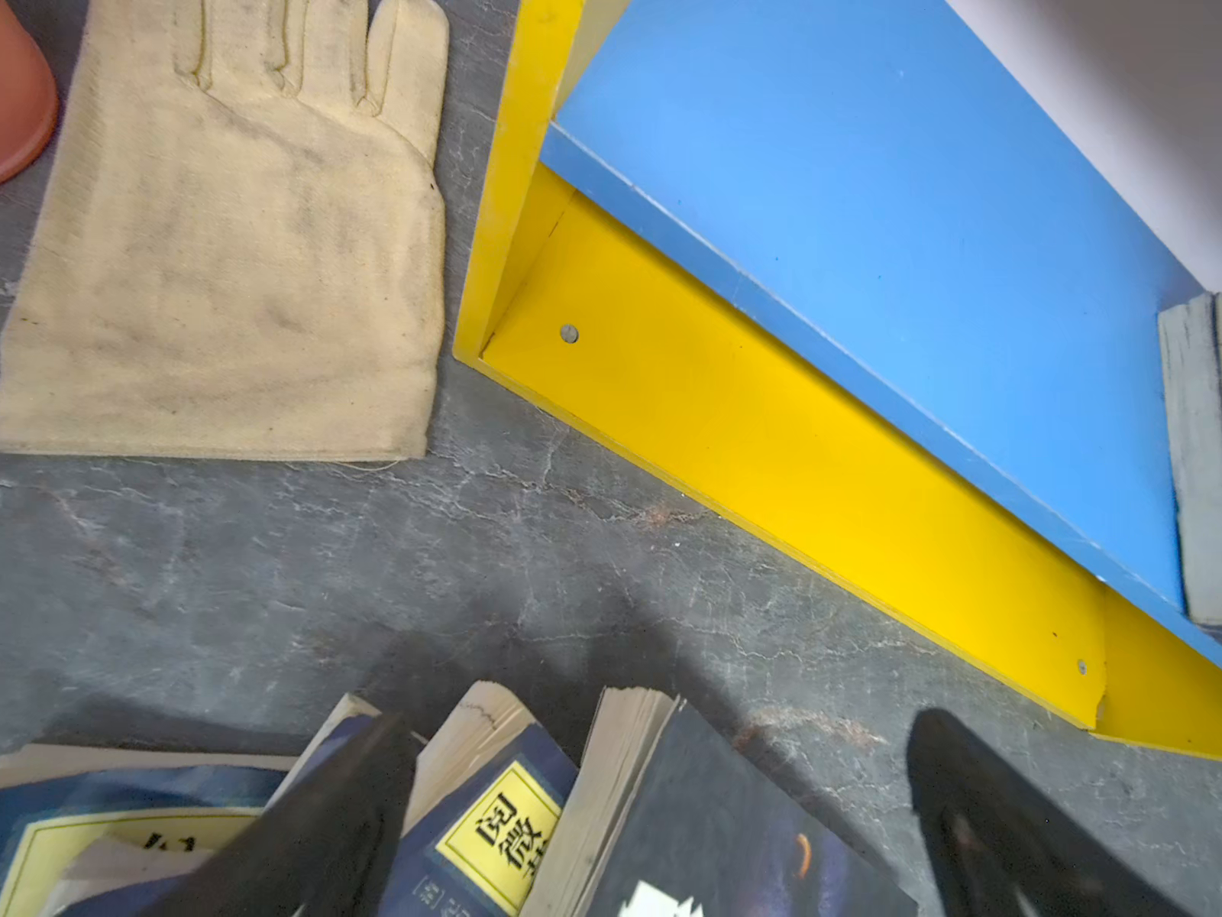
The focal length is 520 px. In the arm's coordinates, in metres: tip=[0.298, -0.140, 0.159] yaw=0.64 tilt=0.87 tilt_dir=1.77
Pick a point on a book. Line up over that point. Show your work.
Book: pixel (683, 835)
Going straight down, the gripper lands at: (519, 692)
Gap right in the image ~ 0.061 m
Gap up in the image ~ -0.047 m
Image right, in the arm's axes = (cos(yaw), sin(yaw)) = (cos(0.64), sin(0.64)) = (0.802, 0.597)
Image up, in the arm's axes = (-sin(yaw), cos(yaw)) = (-0.597, 0.802)
Move = gap right * image right + gap up * image up = 0.061 * (0.802, 0.597) + (-0.047) * (-0.597, 0.802) = (0.077, -0.001) m
New position = tip + move = (0.298, -0.140) + (0.077, -0.001) = (0.375, -0.141) m
Length of the move = sqrt(0.077**2 + (-0.001)**2) = 0.077 m
Already lined up (within 0.02 m)? 0.077 >= 0.02, so no
